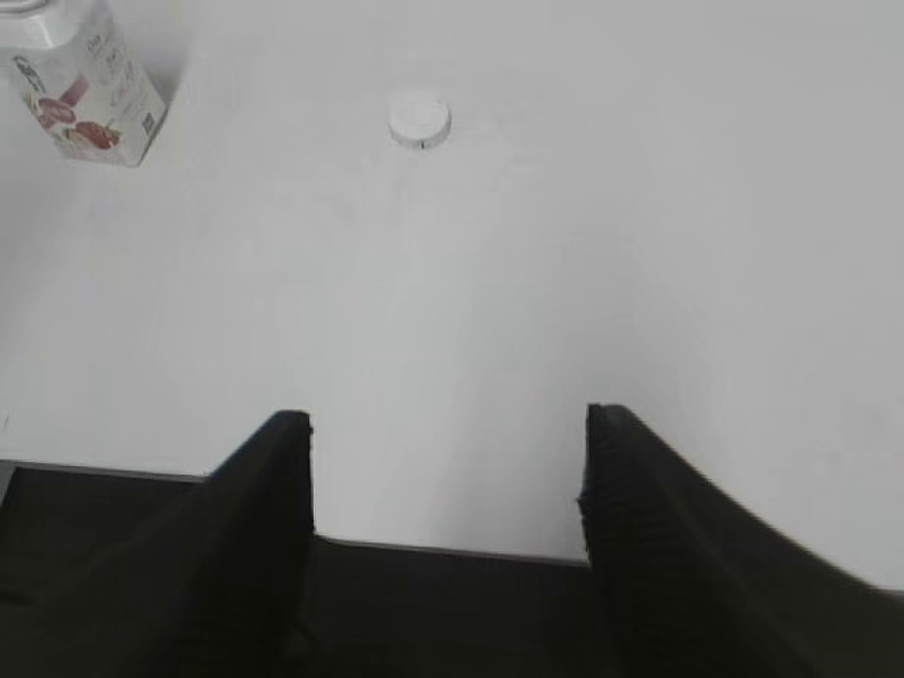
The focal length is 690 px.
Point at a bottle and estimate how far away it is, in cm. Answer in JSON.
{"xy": [92, 98], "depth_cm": 39.6}
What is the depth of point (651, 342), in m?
0.377
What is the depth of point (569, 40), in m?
0.480
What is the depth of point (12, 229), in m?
0.424
